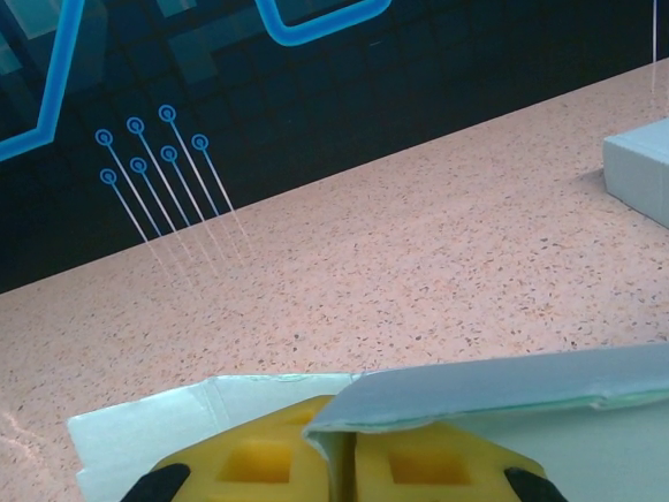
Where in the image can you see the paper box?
[525, 441]

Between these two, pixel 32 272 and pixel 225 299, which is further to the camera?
pixel 32 272

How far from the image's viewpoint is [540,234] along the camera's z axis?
0.291 meters

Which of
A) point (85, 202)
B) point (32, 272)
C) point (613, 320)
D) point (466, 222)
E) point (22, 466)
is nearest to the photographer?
point (613, 320)

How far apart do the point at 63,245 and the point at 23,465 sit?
0.324m

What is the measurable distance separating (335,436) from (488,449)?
0.077ft

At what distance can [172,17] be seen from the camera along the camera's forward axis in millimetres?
434

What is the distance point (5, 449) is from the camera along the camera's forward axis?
0.937 ft

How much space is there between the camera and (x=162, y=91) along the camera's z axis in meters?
0.463

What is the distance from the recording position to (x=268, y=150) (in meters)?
0.498

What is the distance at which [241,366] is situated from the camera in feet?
0.909

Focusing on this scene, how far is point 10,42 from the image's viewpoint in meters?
0.433

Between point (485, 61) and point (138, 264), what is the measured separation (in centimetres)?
42.9

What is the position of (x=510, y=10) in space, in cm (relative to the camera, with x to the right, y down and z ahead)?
(18.0, -24.5, 45.3)

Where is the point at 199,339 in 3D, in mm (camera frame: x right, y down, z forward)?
(-96, 63, 319)

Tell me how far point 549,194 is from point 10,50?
0.508 meters

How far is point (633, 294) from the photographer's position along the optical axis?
0.223m

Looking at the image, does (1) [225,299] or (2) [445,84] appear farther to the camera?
(2) [445,84]
